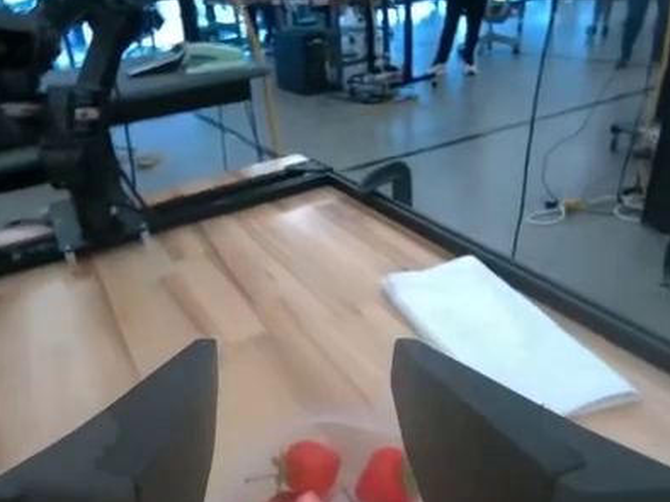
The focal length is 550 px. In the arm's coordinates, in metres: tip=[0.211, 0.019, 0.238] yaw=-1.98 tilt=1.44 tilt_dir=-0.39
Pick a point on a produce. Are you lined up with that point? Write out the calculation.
Produce: at (308, 467)
Going straight down, the gripper lands: below the image
Error right in the image ≈ -0.010 m
Error up in the image ≈ 0.164 m
Image right, in the arm's axes = (cos(yaw), sin(yaw)) = (cos(-1.98), sin(-1.98)) = (-0.398, -0.917)
Image up, in the arm's axes = (-sin(yaw), cos(yaw)) = (0.917, -0.398)
Move = error right * image right + error up * image up = -0.010 * (-0.398, -0.917) + 0.164 * (0.917, -0.398) = (0.154, -0.056) m
Goal = tip + move = (0.211, 0.019) + (0.154, -0.056) = (0.365, -0.037) m
Length of the move = sqrt(0.154^2 + (-0.056)^2) = 0.164 m
Lined up (within 0.02 m)? 0.164 >= 0.02, so no
